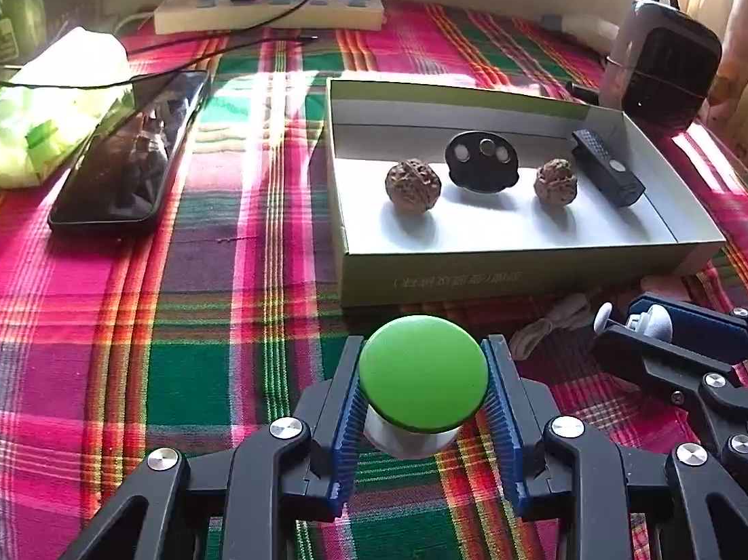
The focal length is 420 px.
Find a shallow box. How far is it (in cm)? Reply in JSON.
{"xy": [493, 269], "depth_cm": 17.9}
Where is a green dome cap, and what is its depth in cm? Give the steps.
Position in the image: (423, 374)
Opposite edges: (358, 374), (489, 374)
Apparent size = 489 − 358 = 131 px
Actual size ≈ 3.3 cm
Depth = focal length × actual size ÷ apparent size = 420 × 3.3 ÷ 131 = 10.6 cm
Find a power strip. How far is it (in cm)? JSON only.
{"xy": [268, 10], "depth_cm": 36.4}
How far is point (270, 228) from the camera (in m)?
0.202
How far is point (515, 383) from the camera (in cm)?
9.4
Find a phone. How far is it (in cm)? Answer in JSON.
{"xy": [130, 159], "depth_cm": 20.8}
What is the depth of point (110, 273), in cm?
16.2
